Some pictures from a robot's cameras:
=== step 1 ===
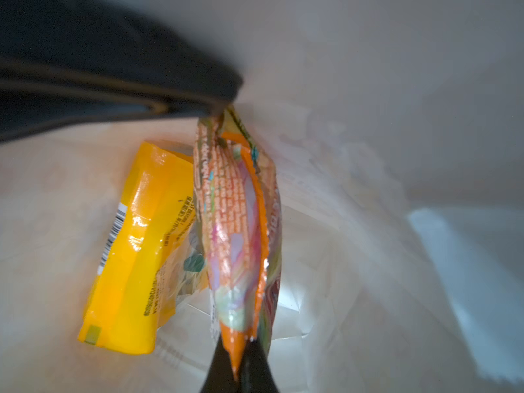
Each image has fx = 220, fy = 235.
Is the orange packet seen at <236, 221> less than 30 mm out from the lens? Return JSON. {"result": false}
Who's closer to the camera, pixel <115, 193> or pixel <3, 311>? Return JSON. {"result": "pixel <3, 311>"}
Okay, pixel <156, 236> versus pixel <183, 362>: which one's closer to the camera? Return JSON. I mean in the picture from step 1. {"result": "pixel <156, 236>"}
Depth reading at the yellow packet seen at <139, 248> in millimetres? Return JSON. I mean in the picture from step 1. {"result_mm": 141}
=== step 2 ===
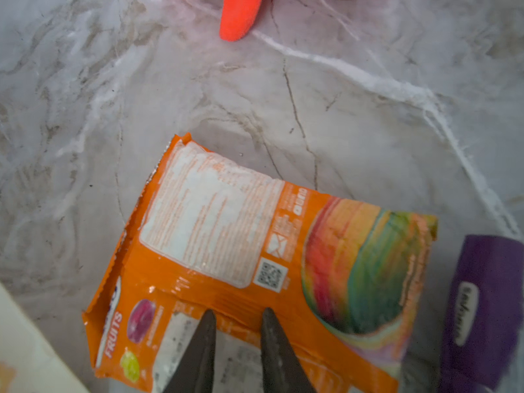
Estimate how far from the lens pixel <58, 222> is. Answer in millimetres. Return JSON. {"result_mm": 145}
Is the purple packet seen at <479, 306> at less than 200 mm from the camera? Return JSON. {"result": true}
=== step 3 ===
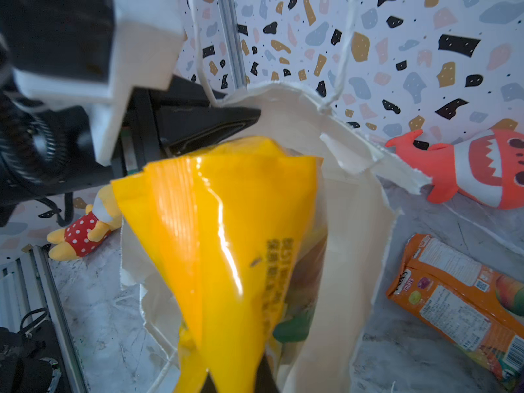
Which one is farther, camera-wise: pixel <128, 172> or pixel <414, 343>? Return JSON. {"result": "pixel <414, 343>"}
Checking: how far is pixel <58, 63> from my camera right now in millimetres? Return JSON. {"result_mm": 59}
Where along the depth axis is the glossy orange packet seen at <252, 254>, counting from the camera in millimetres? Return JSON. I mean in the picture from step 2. {"result_mm": 94}
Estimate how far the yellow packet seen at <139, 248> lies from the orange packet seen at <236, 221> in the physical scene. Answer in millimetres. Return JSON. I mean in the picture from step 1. {"result_mm": 107}
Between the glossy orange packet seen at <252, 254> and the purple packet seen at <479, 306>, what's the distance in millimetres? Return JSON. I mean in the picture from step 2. {"result_mm": 90}
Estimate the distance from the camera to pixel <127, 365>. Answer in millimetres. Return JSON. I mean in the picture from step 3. {"result_mm": 326}
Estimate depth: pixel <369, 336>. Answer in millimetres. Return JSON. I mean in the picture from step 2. {"result_mm": 89}
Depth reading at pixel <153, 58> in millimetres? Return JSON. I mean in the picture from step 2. {"result_mm": 167}
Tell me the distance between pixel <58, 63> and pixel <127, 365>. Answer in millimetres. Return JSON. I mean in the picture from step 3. {"result_mm": 421}
